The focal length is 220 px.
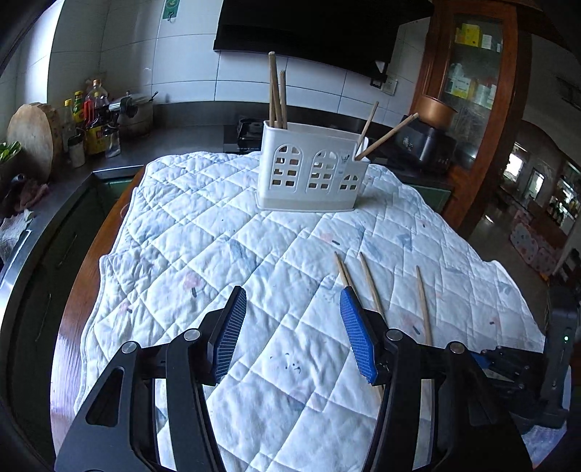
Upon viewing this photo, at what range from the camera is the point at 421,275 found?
12.59 inches

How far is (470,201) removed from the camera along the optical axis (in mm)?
891

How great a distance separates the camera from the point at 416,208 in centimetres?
51.1

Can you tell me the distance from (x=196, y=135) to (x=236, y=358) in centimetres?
84.9

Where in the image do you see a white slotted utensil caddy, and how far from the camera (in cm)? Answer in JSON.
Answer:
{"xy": [312, 174], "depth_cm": 35.9}

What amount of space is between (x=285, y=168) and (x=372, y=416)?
349 mm

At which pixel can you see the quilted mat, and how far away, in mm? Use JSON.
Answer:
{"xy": [203, 261], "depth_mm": 270}

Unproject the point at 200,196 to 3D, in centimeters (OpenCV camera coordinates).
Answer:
(-17.2, -7.2, 39.0)

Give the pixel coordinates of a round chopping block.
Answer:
[31, 134]

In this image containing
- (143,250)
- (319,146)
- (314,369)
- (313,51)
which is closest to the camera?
(314,369)

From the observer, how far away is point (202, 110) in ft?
2.92

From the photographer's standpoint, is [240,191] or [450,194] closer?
[240,191]

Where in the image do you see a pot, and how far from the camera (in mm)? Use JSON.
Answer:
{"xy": [133, 112], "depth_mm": 605}

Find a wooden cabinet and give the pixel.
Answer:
[472, 90]

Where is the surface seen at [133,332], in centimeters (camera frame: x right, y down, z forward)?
(-16.7, 10.2, 17.3)

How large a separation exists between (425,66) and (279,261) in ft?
5.05

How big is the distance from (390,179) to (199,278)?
1.995 ft

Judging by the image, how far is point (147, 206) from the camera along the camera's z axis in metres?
0.34

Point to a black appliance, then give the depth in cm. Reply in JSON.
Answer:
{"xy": [425, 145], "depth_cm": 86.8}

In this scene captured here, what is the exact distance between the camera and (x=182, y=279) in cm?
24.3

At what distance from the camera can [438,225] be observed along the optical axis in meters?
0.47

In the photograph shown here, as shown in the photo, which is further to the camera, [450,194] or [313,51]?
[450,194]

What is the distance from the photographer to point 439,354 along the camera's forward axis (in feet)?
0.21
